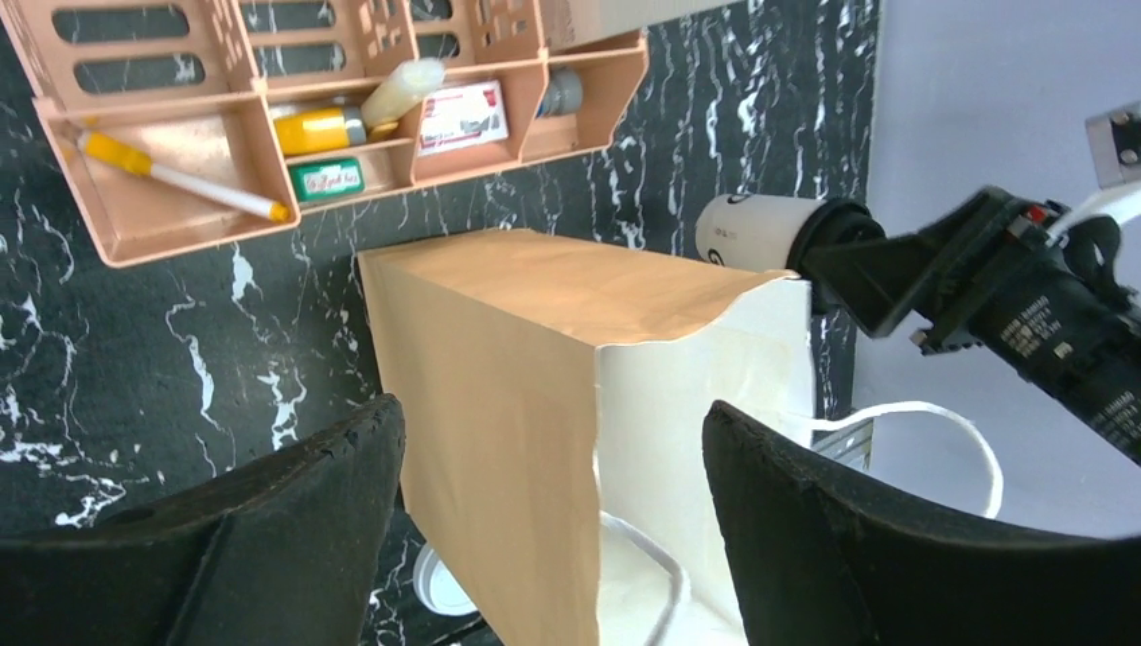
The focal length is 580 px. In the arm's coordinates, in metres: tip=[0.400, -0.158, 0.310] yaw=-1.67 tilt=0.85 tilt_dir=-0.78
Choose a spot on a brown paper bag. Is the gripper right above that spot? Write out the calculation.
Brown paper bag: pixel (564, 346)
Going straight down, the gripper lands at: (295, 266)
Offset right in the picture ≈ 0.030 m
Offset up in the picture ≈ 0.001 m
Picture right, in the arm's axes = (cos(yaw), sin(yaw)) = (cos(-1.67), sin(-1.67)) = (-0.099, -0.995)
Picture up, in the arm's axes = (-sin(yaw), cos(yaw)) = (0.995, -0.099)
Move = offset right · picture right + offset up · picture up = 0.030 · (-0.099, -0.995) + 0.001 · (0.995, -0.099) = (-0.002, -0.030) m
Target = tip + move = (0.400, -0.158) + (-0.002, -0.030) = (0.398, -0.188) m
Length of the move = √((-0.002)² + (-0.030)²) = 0.030 m
Lined up (within 0.02 m)? 0.030 ≥ 0.02, so no
